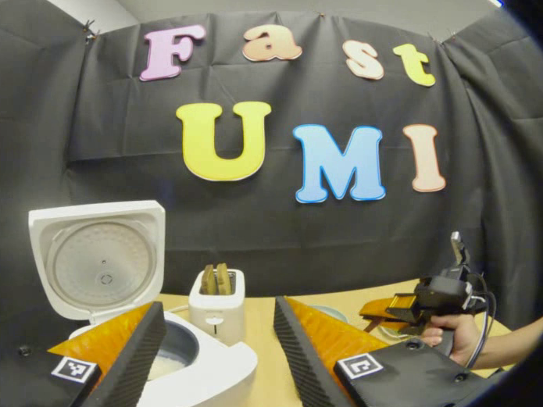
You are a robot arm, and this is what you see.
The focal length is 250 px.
From the lens, the spot at pixel column 271, row 256 is about 91 cm away.
The camera is separated from the spot at pixel column 82, row 133 by 80 cm.
Looking through the camera, the spot at pixel column 173, row 21 is about 83 cm away.
Between the spot at pixel column 105, row 300 and the spot at pixel column 304, row 251, the one that comes first in depth is the spot at pixel column 105, row 300.
